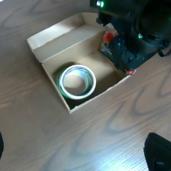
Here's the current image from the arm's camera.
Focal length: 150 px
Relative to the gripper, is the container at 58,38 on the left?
Yes.
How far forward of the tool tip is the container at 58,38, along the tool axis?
The gripper's remaining advance to be level with the container at 58,38 is 0.441 metres.
